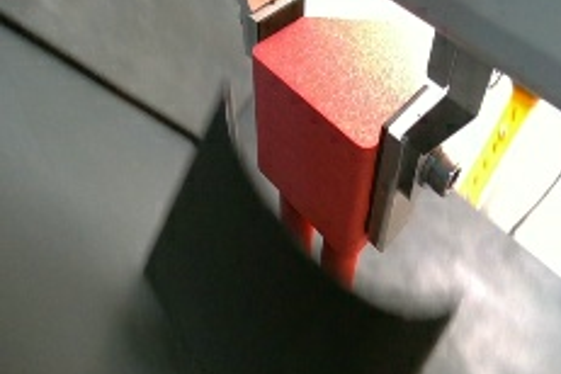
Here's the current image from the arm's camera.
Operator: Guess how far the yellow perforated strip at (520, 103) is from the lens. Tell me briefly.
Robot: In this image, the depth of the yellow perforated strip at (520, 103) is roughly 0.49 m.
